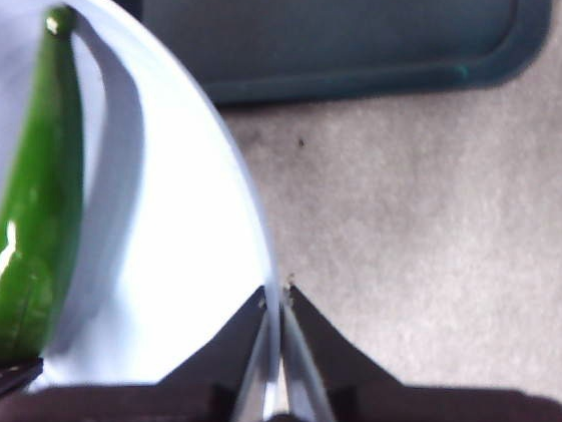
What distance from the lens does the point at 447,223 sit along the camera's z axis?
0.659 ft

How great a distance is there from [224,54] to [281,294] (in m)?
0.173

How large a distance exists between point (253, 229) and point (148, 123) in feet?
0.200

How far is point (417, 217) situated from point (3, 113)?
17.8 cm

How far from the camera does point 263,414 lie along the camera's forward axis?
11.6cm

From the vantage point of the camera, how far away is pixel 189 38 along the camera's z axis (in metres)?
0.261

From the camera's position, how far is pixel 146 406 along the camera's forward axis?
0.055m

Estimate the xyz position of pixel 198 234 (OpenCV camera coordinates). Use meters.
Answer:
(-0.027, 0.008, 0.149)

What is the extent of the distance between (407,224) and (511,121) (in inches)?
2.37

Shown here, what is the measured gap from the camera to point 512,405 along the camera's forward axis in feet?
0.184

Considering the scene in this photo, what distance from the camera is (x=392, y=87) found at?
0.206m

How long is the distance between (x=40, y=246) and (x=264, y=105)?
0.442 ft

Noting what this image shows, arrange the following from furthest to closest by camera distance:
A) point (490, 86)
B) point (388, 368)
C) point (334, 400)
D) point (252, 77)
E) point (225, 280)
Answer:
point (252, 77)
point (388, 368)
point (490, 86)
point (225, 280)
point (334, 400)

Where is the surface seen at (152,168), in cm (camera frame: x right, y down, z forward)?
(-4.4, -1.4, 15.4)

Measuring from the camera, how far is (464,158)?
19.7 centimetres

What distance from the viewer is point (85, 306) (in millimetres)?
181

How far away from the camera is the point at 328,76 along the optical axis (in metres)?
0.221

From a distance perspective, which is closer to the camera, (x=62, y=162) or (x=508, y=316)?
(x=62, y=162)

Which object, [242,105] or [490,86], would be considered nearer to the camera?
[490,86]

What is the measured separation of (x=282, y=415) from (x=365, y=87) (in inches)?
6.71

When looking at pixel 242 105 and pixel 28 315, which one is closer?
pixel 28 315

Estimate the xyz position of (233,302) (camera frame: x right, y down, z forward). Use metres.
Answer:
(-0.015, 0.029, 0.144)

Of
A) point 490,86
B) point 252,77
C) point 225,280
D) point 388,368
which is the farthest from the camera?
point 252,77
